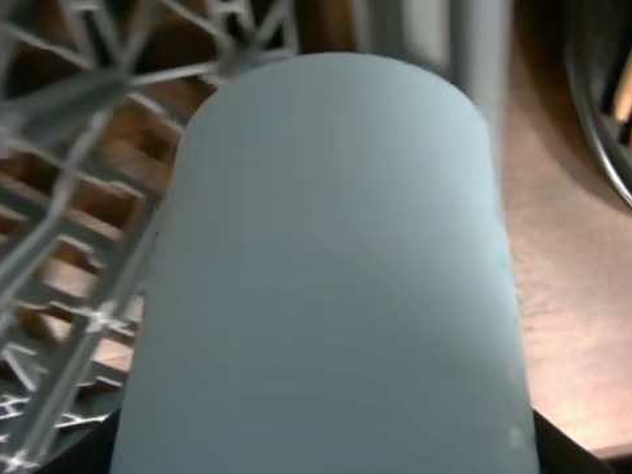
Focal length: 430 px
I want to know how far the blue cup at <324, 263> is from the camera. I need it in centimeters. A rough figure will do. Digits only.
6
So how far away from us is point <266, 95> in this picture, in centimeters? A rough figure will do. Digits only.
8
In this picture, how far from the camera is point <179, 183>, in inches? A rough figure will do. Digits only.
3
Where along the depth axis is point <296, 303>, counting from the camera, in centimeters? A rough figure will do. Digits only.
6
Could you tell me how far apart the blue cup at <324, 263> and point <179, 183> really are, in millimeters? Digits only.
39
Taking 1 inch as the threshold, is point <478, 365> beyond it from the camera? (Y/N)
Y
